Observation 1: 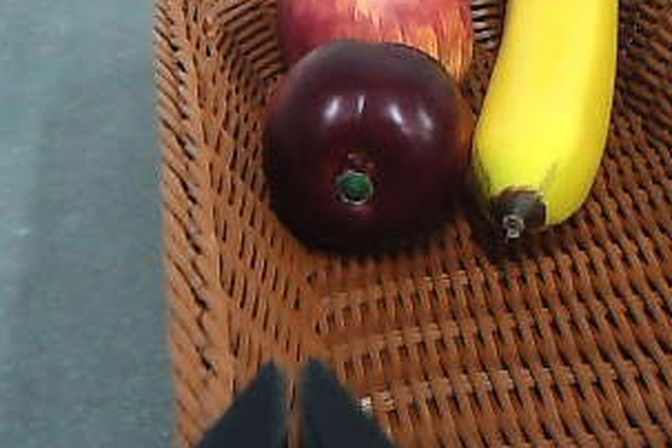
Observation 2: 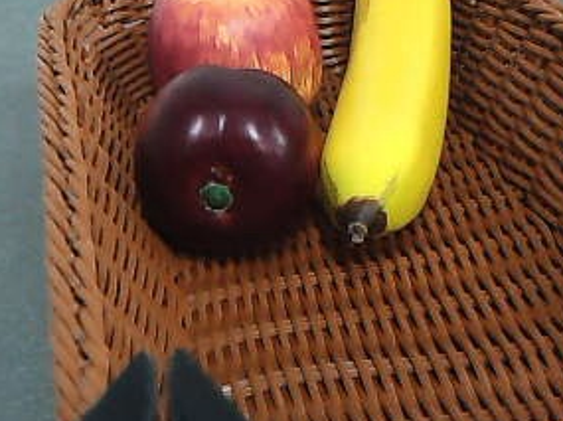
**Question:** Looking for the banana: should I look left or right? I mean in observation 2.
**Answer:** right

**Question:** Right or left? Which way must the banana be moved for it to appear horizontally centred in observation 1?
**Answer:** left

